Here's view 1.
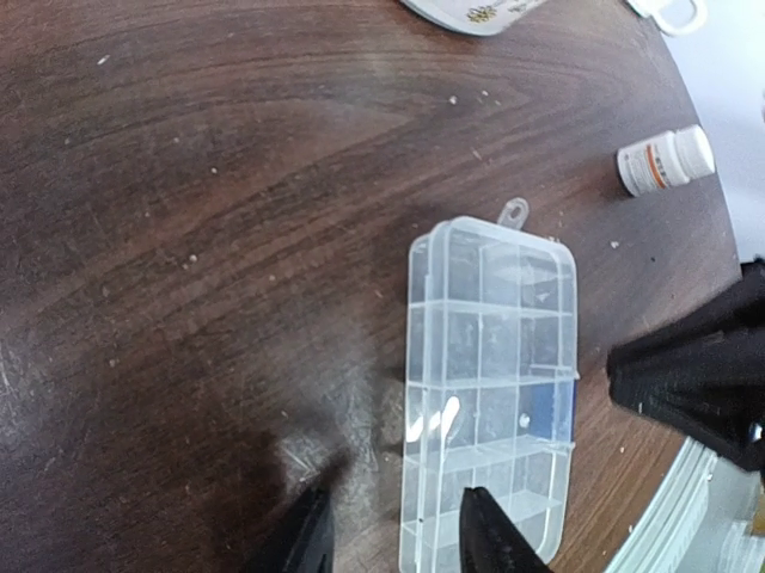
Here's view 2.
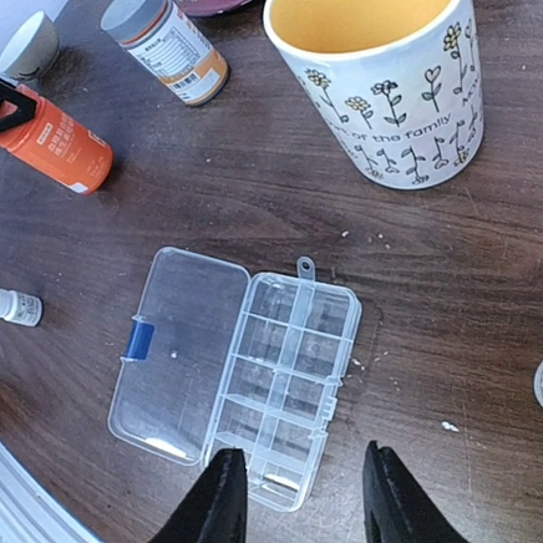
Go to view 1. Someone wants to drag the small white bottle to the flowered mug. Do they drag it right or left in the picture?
left
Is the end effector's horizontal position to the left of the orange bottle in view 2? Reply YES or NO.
NO
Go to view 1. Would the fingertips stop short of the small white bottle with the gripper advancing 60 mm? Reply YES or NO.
YES
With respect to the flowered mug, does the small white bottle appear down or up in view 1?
down
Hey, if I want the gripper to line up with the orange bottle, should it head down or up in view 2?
up
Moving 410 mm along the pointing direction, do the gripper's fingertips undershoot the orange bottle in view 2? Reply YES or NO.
NO
